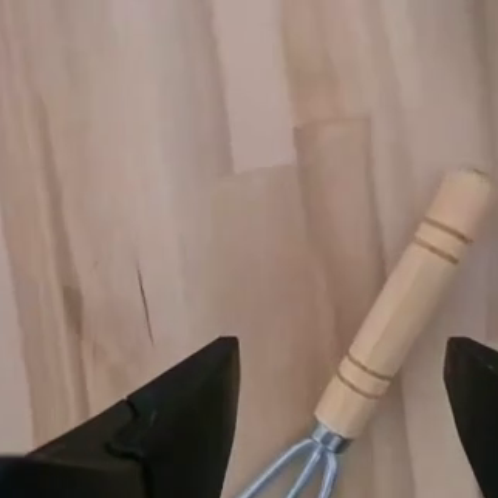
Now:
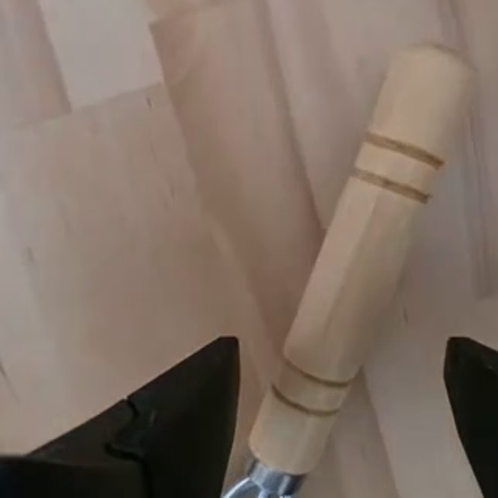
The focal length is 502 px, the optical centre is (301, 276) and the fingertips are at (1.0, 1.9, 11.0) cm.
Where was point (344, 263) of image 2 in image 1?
[398, 297]
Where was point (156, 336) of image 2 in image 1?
[261, 327]
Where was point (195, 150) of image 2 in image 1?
[309, 210]
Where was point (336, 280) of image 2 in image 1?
[391, 308]
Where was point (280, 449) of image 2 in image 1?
[336, 416]
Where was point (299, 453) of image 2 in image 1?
[349, 422]
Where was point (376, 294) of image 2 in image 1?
[417, 321]
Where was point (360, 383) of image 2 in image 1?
[397, 381]
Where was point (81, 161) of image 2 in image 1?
[232, 206]
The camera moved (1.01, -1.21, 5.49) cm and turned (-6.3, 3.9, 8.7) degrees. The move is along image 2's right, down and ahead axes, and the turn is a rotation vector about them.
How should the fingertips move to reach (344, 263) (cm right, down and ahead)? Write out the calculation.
In image 1: (398, 297)
Lens distortion: small
Corrected for the turn = (398, 297) rotated by (6.3, -3.9, -8.7) degrees = (361, 230)
Disparity in y = 230 - 263 = -33 px
Pixels from centre = 230 - 276 = -46 px
Depth = (focal length × move down - pixels from centre × move ahead) / disparity = (502 × (-1.21) - (-46) × 5.49) / (-33) = (-607.42 - (-252.54)) / (-33) = -354.88 / (-33) = 10.8 cm
Right of the camera = (x - centre x) × depth / focal length = (344 - 301) × 10.8 / 502 = 0.9 cm
Down from the camera = (y - centre y) × depth / focal length = (263 - 276) × 10.8 / 502 = -0.3 cm
From the fingertips = (right, down, depth) - fingertips = (0.9, -0.3, 10.8) - (1.0, 1.9, 11.0) = (-0.1, -2.2, -0.2) cm
Between the fingers? no
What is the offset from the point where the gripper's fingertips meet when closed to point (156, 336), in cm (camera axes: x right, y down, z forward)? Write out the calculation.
In image 1: (261, 327)
Lens distortion: small
Corrected for the turn = (261, 327) rotated by (6.3, -3.9, -8.7) degrees = (231, 280)
Disparity in x = 231 - 156 = 75 px
Pixels from centre = 231 - 301 = -70 px
Depth = (focal length × move right - pixels from centre × move ahead) / disparity = (502 × 1.01 - (-70) × 5.49) / 75 = (507.02 - (-384.3)) / 75 = 891.32 / 75 = 11.9 cm
Right of the camera = (x - centre x) × depth / focal length = (156 - 301) × 11.9 / 502 = -3.4 cm
Down from the camera = (y - centre y) × depth / focal length = (336 - 276) × 11.9 / 502 = 1.4 cm
From the fingertips = (right, down, depth) - fingertips = (-3.4, 1.4, 11.9) - (1.0, 1.9, 11.0) = (-4.4, -0.5, 0.9) cm
Between the fingers? maybe
